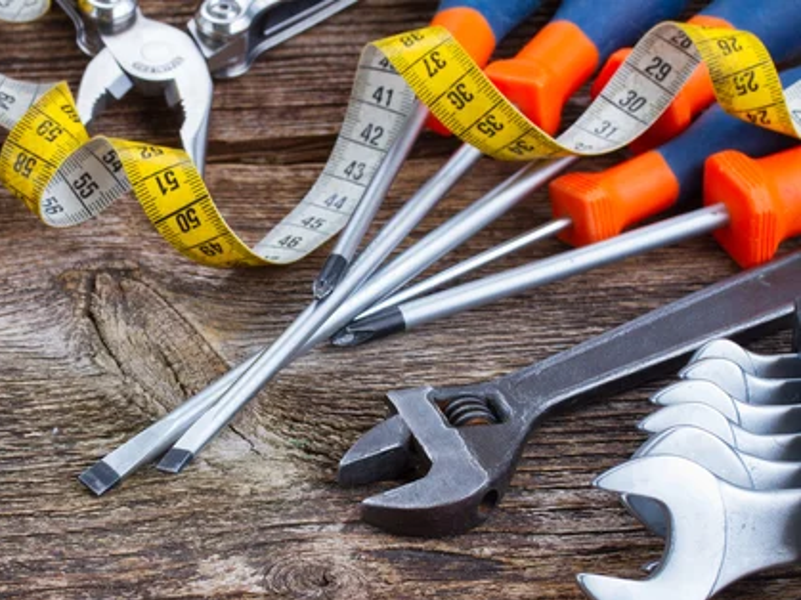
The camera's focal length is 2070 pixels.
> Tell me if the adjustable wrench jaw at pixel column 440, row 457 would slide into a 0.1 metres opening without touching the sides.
yes
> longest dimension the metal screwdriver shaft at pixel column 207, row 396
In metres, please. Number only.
0.15
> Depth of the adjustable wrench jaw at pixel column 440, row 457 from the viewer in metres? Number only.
0.53
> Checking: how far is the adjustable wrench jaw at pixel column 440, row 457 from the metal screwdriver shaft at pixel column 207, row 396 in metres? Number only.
0.07
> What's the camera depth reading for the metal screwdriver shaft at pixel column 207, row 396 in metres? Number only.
0.56
